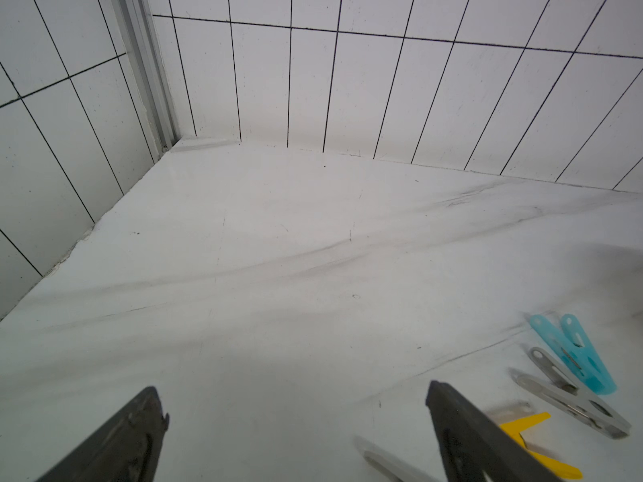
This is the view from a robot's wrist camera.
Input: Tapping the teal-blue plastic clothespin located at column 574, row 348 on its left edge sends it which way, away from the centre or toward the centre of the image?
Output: away from the centre
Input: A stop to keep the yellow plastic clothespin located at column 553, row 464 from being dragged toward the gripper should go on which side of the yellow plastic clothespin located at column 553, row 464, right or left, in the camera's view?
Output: left
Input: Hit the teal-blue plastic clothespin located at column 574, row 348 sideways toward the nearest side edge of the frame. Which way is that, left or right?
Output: right
